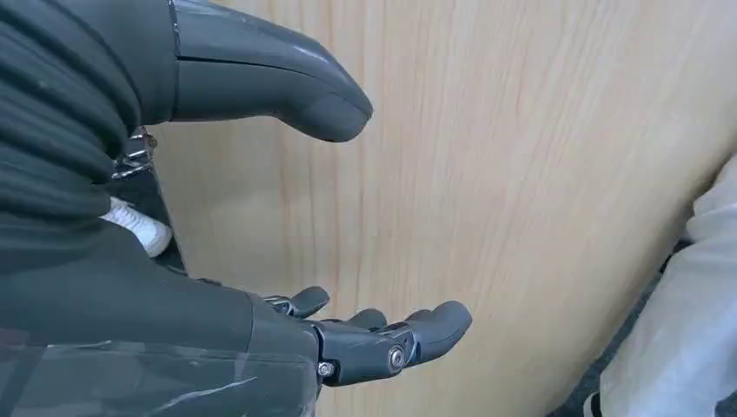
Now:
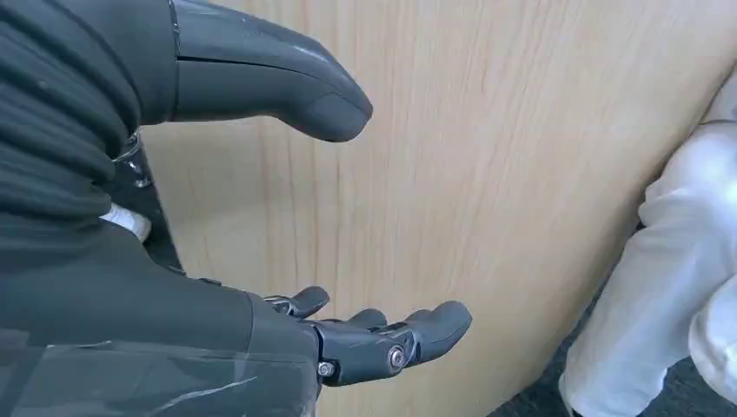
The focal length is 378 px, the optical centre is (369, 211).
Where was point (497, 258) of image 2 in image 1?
[529, 267]
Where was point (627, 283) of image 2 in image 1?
[671, 302]
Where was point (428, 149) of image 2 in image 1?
[461, 146]
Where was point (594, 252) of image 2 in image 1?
[635, 267]
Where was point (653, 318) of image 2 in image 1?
[701, 342]
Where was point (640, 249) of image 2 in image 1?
[689, 267]
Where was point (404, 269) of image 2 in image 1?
[430, 273]
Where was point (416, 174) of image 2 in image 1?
[448, 172]
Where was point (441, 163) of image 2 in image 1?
[475, 162]
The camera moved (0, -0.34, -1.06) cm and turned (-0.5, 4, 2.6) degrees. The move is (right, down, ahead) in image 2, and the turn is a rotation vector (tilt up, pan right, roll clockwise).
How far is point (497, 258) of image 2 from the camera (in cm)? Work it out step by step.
Same point in image 1: (529, 267)
Lens distortion: small
With the camera's turn undone = (529, 267) rotated by (0.5, -4, -2.6) degrees = (501, 256)
Shift in x = 501 - 497 = 4 px, too small to triangulate
Depth by eye ≈ 33.2 cm
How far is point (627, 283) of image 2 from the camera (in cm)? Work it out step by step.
Same point in image 1: (671, 302)
Lens distortion: small
With the camera's turn undone = (671, 302) rotated by (0.5, -4, -2.6) degrees = (633, 282)
Shift in x = 633 - 627 = 6 px, too small to triangulate
Depth by eye ≈ 39.4 cm
